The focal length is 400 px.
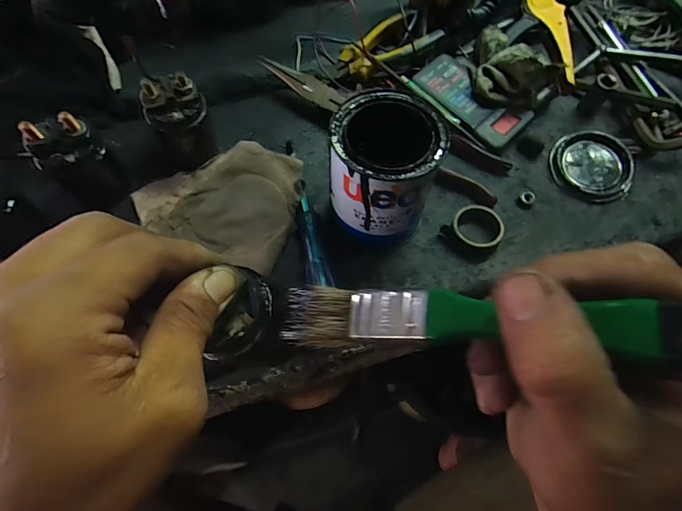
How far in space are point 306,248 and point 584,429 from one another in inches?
9.43

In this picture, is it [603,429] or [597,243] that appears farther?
[597,243]

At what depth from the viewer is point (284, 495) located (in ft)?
3.03

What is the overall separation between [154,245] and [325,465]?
91.1cm

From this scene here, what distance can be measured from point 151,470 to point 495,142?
36.9cm

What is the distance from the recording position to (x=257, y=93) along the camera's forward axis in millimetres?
421

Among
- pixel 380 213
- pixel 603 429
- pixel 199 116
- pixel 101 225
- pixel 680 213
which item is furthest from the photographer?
pixel 680 213

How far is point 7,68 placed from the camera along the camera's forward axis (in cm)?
38.4

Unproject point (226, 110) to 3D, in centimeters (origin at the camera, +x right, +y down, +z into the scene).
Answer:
(-11.9, -15.1, 41.0)

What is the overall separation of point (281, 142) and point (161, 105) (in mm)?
118

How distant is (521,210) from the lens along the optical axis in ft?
1.22

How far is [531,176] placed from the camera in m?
0.39

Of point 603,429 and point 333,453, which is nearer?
point 603,429

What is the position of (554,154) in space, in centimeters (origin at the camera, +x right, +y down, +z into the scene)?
(21.4, -10.2, 39.3)

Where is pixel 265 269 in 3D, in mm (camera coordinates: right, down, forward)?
(-62, 11, 330)

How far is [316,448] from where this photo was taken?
0.94 metres

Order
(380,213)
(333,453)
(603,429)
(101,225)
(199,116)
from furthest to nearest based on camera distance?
(333,453)
(199,116)
(380,213)
(101,225)
(603,429)

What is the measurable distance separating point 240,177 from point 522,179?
271 mm

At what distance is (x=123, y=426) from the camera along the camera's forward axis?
0.12 m

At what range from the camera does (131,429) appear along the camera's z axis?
0.404ft

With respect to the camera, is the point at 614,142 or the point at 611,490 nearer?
the point at 611,490

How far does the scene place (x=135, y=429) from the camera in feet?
0.41

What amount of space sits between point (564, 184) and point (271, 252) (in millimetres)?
289
